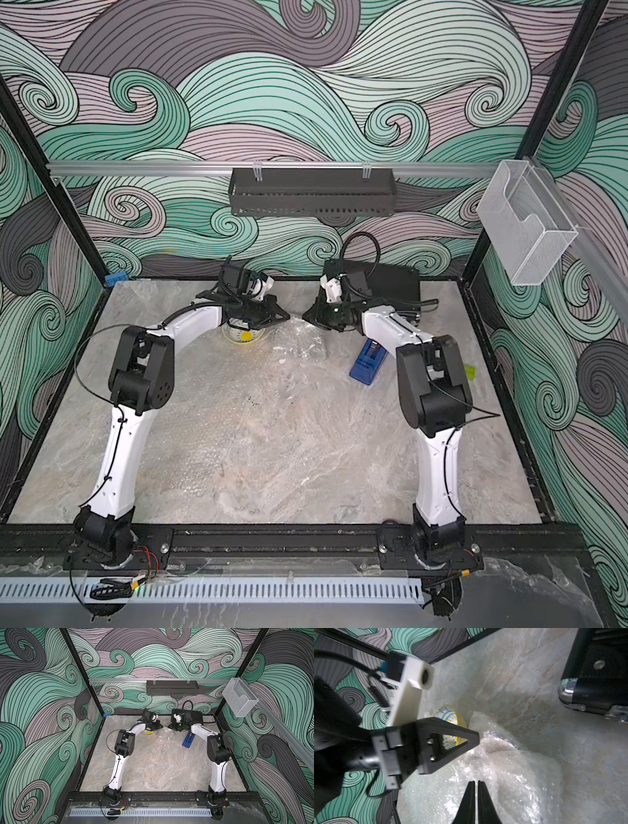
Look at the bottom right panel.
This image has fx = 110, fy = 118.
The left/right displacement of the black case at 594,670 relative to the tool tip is 10 centimetres to the right.
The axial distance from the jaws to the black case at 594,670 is 4 centimetres.
